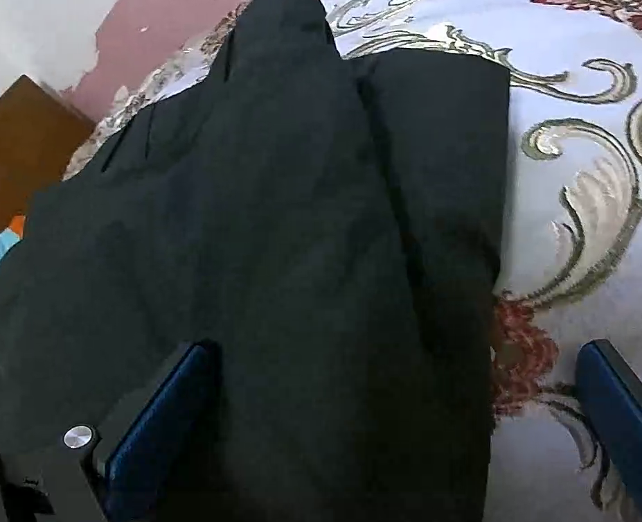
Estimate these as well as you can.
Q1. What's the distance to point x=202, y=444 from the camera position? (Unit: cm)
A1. Its depth is about 9.7 cm.

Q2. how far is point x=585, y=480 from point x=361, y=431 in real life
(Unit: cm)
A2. It comes to 5.2 cm.

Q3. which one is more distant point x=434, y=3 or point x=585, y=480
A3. The more distant is point x=434, y=3.

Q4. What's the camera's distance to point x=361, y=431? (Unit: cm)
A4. 8.4 cm from the camera.

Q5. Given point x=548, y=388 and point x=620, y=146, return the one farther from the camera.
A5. My answer is point x=620, y=146.

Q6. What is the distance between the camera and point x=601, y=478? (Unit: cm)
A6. Roughly 7.1 cm.

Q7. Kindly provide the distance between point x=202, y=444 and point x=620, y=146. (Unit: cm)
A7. It comes to 15.3 cm.

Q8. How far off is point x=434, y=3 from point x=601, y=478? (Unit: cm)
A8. About 24.9 cm.

